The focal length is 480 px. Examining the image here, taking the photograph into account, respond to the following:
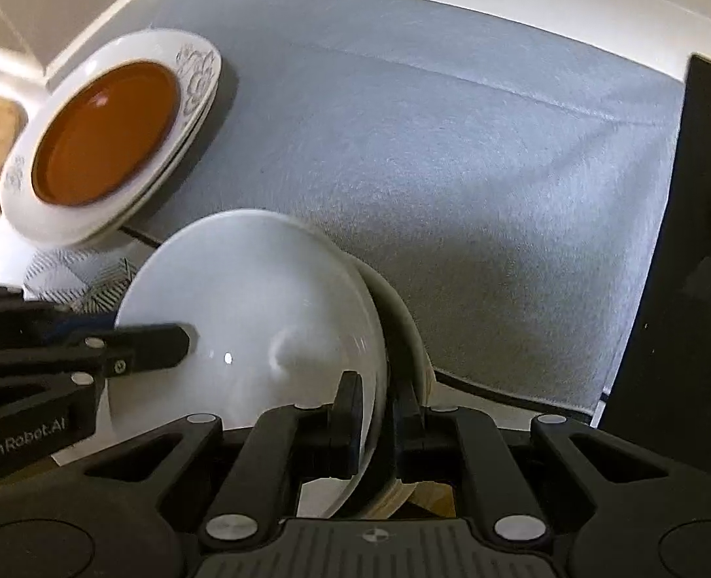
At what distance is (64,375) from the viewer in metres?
0.130

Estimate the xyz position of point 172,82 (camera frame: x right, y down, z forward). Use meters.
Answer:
(-0.148, -0.163, 0.349)

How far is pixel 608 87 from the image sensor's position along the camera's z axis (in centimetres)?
29.7

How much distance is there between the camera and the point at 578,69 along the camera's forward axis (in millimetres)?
309

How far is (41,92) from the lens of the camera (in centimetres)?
40.1

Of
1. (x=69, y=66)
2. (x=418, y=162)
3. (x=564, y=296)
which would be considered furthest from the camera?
(x=69, y=66)

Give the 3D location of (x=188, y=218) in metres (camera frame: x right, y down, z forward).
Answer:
(-0.115, -0.048, 0.323)

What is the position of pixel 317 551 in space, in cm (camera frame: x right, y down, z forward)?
(-0.5, 3.2, 5.5)

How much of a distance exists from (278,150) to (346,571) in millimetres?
314

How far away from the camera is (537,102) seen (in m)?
0.304

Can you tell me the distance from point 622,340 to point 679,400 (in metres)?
0.055

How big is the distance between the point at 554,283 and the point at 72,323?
231mm

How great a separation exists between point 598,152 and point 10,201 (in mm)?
451

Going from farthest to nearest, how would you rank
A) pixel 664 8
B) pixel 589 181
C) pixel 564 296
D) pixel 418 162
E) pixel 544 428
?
pixel 664 8
pixel 418 162
pixel 589 181
pixel 564 296
pixel 544 428

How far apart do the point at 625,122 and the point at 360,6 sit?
24.3 cm

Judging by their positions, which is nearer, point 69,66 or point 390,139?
point 390,139

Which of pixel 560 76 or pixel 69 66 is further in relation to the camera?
pixel 69 66

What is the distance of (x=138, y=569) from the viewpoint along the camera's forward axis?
0.157 feet

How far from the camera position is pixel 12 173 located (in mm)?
353

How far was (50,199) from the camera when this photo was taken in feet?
1.097

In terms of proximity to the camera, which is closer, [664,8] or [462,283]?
[462,283]

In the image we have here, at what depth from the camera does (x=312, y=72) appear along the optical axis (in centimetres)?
35.8
